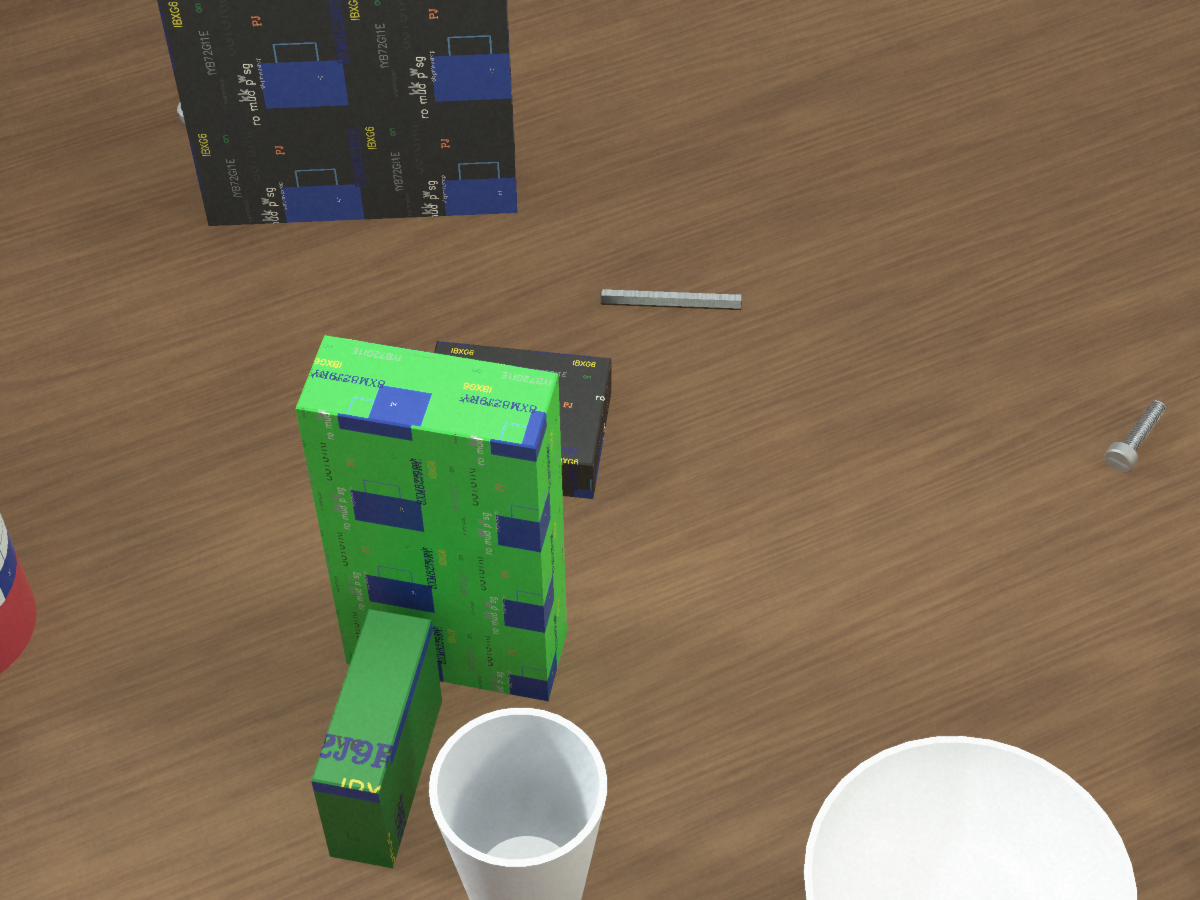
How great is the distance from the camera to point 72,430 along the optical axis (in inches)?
39.64

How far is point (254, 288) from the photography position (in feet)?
3.496

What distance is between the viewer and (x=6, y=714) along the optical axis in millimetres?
906

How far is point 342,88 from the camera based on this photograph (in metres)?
1.020

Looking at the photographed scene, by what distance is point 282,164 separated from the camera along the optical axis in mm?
1059

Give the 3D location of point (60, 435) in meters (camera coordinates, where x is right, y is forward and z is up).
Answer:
(-0.271, 1.005, 0.007)

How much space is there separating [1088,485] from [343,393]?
40.0 cm

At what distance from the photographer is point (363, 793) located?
80.7cm

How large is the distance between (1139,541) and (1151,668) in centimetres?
7.2

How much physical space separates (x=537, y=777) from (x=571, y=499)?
7.30 inches

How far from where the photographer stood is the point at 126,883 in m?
0.855

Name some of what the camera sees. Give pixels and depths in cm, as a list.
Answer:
- box (442, 505): 80.3 cm
- bolt (1126, 449): 97.7 cm

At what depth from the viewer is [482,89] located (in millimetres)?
1026

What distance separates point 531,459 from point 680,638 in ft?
0.639

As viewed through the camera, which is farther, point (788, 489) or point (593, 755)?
point (788, 489)

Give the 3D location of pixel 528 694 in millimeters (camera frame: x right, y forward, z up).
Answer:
(-32, 907, -111)

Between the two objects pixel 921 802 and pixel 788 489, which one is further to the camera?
pixel 788 489

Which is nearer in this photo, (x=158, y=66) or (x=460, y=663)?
(x=460, y=663)
